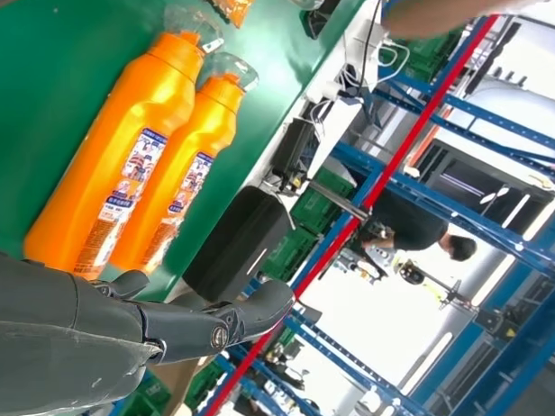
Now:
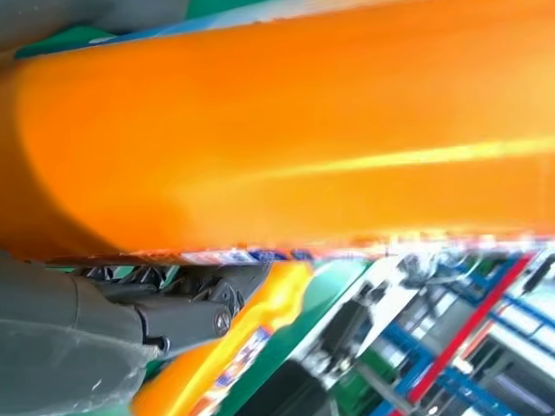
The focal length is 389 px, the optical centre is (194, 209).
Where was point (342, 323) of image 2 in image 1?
[289, 145]
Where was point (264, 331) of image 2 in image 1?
[204, 156]
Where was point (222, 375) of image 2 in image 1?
[174, 203]
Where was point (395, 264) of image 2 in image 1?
[332, 77]
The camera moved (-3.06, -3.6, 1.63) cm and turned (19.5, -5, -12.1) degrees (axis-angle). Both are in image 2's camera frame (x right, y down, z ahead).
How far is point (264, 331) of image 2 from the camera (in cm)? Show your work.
Same point in image 1: (204, 156)
Lens distortion: small
With the camera's turn undone = (204, 156) rotated by (-19.5, 5, 12.1) degrees = (235, 296)
Disparity in y = 296 - 331 = -35 px
Pixels from centre = 296 - 209 = 87 px
Depth = (focal length * move down - pixels from centre * move ahead) / disparity = (389 * (-3.6) - 87 * 1.63) / (-35) = (-1400.4 - 141.81) / (-35) = -1542.21 / (-35) = 44.1 cm
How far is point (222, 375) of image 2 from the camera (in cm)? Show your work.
Same point in image 1: (174, 203)
Lens distortion: small
With the camera's turn undone = (174, 203) rotated by (-19.5, 5, 12.1) degrees = (195, 338)
Disparity in y = 338 - 375 = -37 px
Pixels from centre = 338 - 209 = 129 px
Depth = (focal length * move down - pixels from centre * move ahead) / disparity = (389 * (-3.6) - 129 * 1.63) / (-37) = (-1400.4 - 210.27) / (-37) = -1610.67 / (-37) = 43.5 cm
